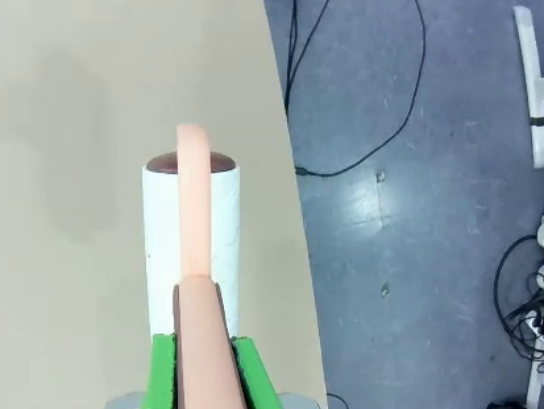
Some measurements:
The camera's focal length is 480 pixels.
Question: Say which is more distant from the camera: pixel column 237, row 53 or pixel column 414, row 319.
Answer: Pixel column 414, row 319

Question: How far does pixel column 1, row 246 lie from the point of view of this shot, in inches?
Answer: 13.6 in

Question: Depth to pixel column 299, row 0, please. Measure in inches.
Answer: 46.6 in

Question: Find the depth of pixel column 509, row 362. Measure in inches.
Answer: 59.3 in

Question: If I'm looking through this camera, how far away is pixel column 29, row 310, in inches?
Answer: 14.1 in

